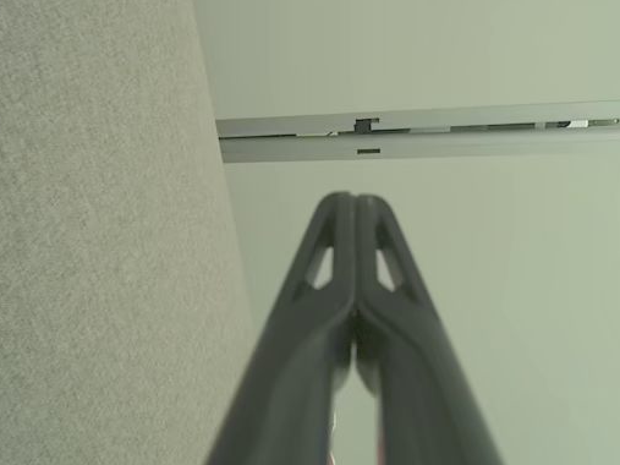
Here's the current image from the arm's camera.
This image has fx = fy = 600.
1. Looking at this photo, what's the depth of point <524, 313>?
Point <524, 313> sits about 101.1 centimeters away.
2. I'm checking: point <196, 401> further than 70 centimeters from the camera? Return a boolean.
False
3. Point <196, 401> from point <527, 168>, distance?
I'd say 65.2 centimeters.
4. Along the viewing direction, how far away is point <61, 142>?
24.9 centimeters from the camera.
